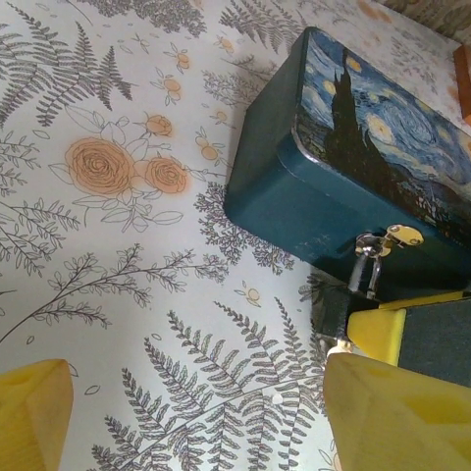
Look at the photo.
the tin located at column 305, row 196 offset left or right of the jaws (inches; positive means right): +2.4
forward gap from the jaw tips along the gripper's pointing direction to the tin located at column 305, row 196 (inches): 5.0
